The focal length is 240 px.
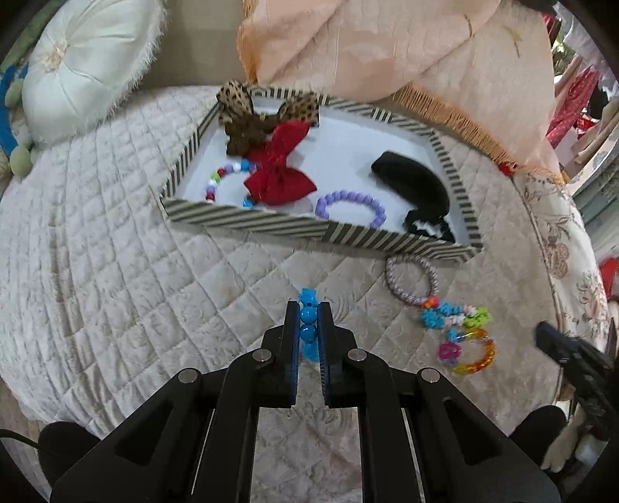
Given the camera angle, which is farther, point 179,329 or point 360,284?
point 360,284

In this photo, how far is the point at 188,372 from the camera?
6.7 cm

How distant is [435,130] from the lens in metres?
0.400

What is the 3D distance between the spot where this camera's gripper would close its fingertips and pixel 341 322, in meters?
0.067

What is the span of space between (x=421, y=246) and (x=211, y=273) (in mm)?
192

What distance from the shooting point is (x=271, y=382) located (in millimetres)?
70

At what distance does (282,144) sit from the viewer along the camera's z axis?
0.765 feet

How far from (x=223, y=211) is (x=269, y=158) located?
8.5 centimetres

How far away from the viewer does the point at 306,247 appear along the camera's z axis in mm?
215

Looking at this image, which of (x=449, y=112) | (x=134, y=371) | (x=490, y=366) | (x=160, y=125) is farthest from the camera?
(x=449, y=112)

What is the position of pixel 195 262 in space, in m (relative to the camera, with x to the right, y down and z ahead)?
(-0.095, 0.007, 0.189)

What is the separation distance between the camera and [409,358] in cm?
18.0

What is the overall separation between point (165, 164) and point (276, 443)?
0.305m

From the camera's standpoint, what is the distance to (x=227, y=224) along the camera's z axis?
0.200m

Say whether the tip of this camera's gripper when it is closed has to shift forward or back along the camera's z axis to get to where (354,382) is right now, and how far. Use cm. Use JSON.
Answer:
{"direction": "back", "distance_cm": 6.1}

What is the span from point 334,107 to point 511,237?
0.363m

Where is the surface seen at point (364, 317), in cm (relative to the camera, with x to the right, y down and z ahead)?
(4.9, 5.3, 19.3)

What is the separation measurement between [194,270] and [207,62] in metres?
0.438

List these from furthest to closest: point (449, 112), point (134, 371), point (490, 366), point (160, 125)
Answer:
point (449, 112), point (160, 125), point (490, 366), point (134, 371)

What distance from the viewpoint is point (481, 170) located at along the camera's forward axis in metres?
0.373

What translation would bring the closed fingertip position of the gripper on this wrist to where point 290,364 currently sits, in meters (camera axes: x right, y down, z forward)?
(-0.005, 0.003, -0.054)

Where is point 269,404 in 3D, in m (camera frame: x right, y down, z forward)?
(-0.012, 0.049, 0.066)

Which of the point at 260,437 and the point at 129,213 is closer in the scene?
the point at 260,437

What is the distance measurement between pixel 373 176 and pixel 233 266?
0.640 feet

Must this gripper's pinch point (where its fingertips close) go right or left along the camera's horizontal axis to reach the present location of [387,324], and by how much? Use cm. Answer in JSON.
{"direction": "right", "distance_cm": 7.0}

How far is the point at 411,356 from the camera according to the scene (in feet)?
0.595
